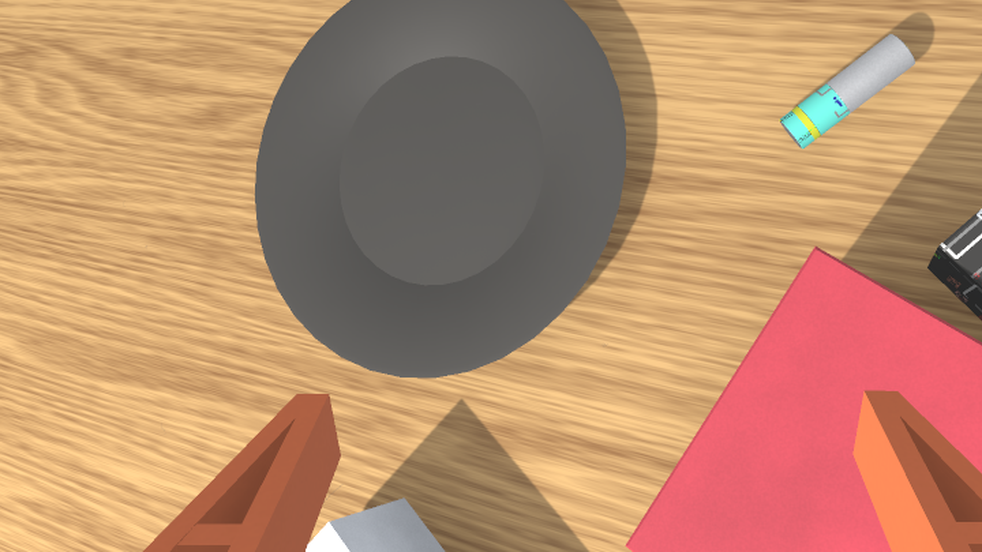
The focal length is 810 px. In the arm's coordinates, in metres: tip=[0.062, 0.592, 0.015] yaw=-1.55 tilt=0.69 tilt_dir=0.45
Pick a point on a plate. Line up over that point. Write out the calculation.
Plate: pixel (441, 169)
Going straight down, the gripper lands at: (728, 388)
Offset right in the picture ≈ -0.139 m
Offset up in the picture ≈ 0.091 m
Picture right, in the arm's axes = (cos(yaw), sin(yaw)) = (cos(-1.55), sin(-1.55)) = (0.021, -1.000)
Picture up, in the arm's axes = (-sin(yaw), cos(yaw)) = (1.000, 0.021)
Move = offset right × picture right + offset up × picture up = -0.139 × (0.021, -1.000) + 0.091 × (1.000, 0.021) = (0.088, 0.141) m
Goal = tip + move = (0.062, 0.592) + (0.088, 0.141) = (0.150, 0.733) m
Length of the move = √(0.088² + 0.141²) = 0.166 m
Lined up already (within 0.02 m)? 0.166 ≥ 0.02, so no
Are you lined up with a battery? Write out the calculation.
Battery: pixel (847, 90)
Going straight down, the gripper lands at: (728, 388)
Offset right in the picture ≈ 0.034 m
Offset up in the picture ≈ 0.103 m
Picture right, in the arm's axes = (cos(yaw), sin(yaw)) = (cos(-1.55), sin(-1.55)) = (0.021, -1.000)
Picture up, in the arm's axes = (-sin(yaw), cos(yaw)) = (1.000, 0.021)
Move = offset right × picture right + offset up × picture up = 0.034 × (0.021, -1.000) + 0.103 × (1.000, 0.021) = (0.104, -0.032) m
Goal = tip + move = (0.062, 0.592) + (0.104, -0.032) = (0.166, 0.560) m
Length of the move = √(0.104² + (-0.032)²) = 0.109 m
Lined up (within 0.02 m)? 0.109 ≥ 0.02, so no
